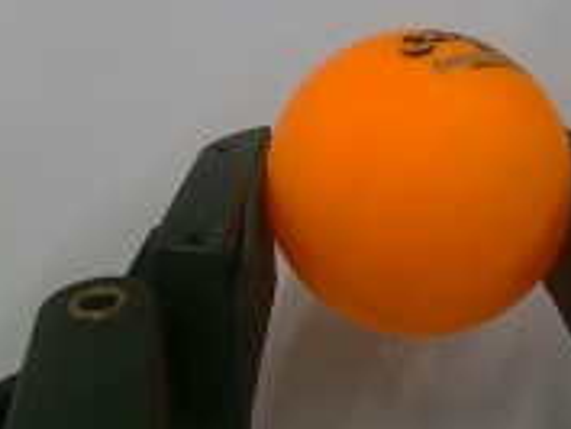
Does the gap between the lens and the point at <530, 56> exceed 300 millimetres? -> No.
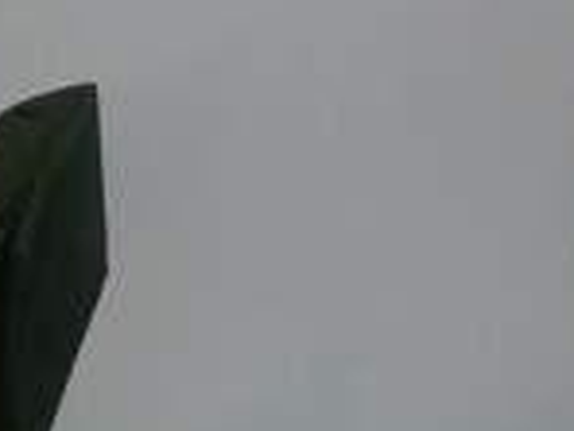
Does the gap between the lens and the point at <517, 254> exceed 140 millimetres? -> Yes.
